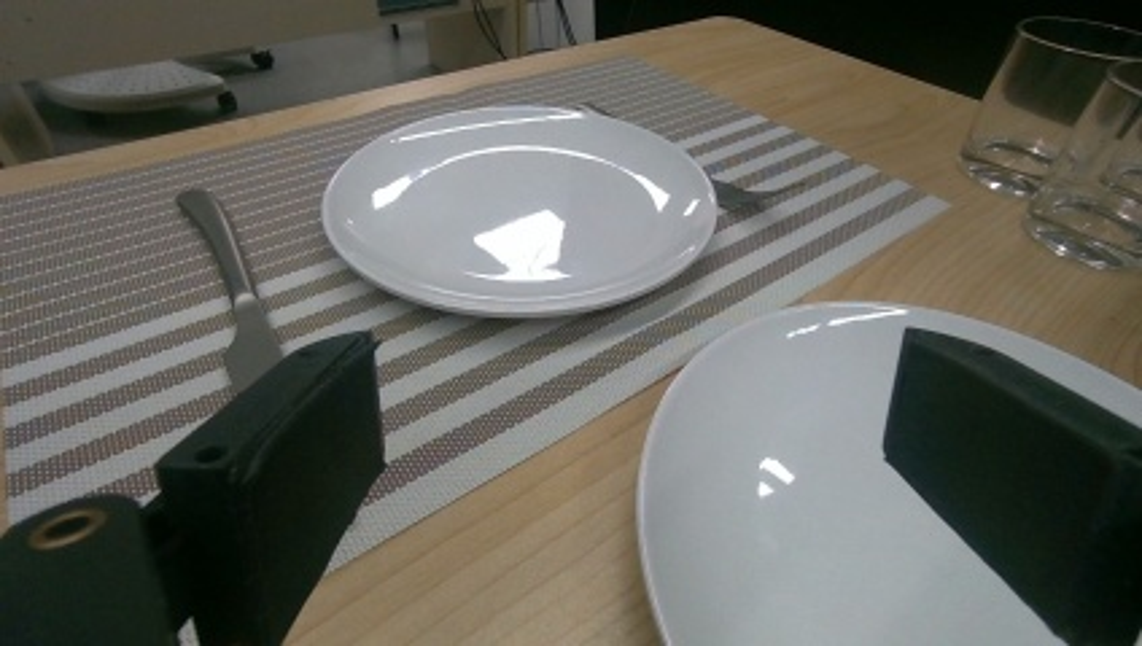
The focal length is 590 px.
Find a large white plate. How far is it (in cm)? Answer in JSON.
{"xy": [518, 208], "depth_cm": 31.4}
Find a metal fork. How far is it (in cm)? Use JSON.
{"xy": [736, 197], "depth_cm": 33.9}
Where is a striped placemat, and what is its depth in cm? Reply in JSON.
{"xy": [117, 305], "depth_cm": 25.5}
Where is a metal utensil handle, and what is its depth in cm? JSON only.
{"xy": [200, 205], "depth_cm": 30.1}
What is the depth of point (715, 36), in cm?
55.9
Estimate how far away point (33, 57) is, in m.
1.065
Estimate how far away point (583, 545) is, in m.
0.184
